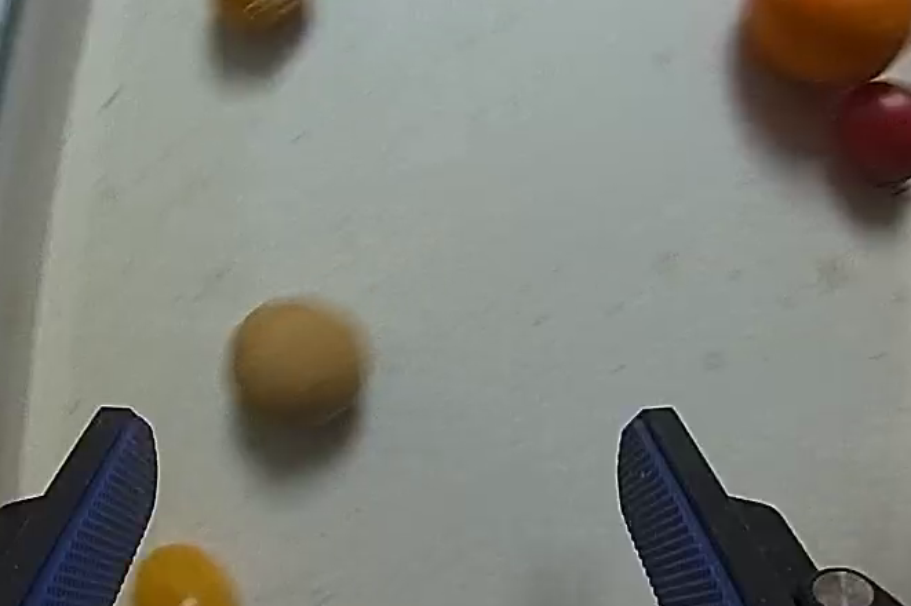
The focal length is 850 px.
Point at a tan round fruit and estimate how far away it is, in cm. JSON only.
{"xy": [297, 350], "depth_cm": 15.0}
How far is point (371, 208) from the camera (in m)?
0.177
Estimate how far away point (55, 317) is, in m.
0.177
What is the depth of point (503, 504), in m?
0.162
